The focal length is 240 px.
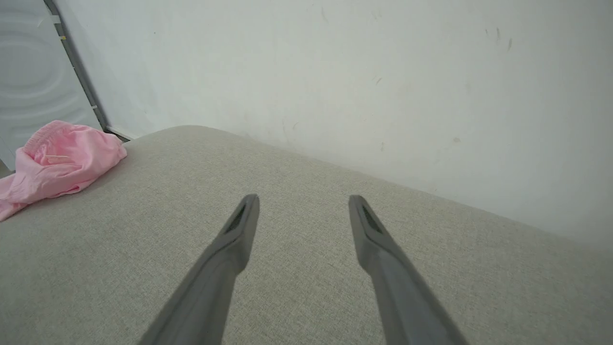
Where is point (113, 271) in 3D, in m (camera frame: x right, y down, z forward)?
(-0.190, 0.081, 0.226)

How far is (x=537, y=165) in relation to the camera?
0.354 m

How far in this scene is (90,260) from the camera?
0.238 meters

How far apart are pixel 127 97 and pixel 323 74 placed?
1142 millimetres

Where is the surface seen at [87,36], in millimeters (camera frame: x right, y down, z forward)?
(-1061, -743, 1085)

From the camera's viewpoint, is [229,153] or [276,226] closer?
[276,226]

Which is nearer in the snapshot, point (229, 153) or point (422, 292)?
point (422, 292)

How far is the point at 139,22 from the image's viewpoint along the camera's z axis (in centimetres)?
78.1

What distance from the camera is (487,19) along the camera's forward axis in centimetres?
31.1

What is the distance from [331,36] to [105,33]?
1.111 m

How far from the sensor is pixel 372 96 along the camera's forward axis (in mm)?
454

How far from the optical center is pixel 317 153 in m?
0.602

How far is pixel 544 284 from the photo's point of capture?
20.4cm

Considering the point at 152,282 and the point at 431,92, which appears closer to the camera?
the point at 152,282

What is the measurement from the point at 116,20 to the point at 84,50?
58.0 centimetres

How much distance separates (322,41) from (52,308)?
0.542 m

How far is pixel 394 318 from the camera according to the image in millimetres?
64
